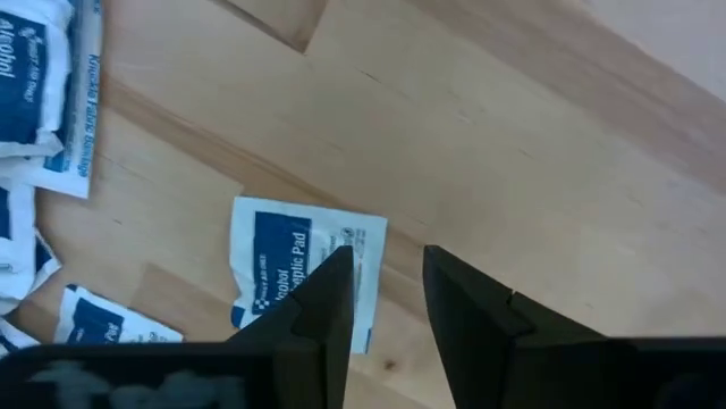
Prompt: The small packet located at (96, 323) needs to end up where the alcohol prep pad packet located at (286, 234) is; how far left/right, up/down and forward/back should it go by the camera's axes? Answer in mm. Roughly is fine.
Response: Right 75 millimetres / up 35 millimetres / back 17 millimetres.

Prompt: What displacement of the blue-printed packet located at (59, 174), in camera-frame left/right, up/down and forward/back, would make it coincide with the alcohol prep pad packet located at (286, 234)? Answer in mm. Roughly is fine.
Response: Right 72 millimetres / down 19 millimetres / forward 3 millimetres.

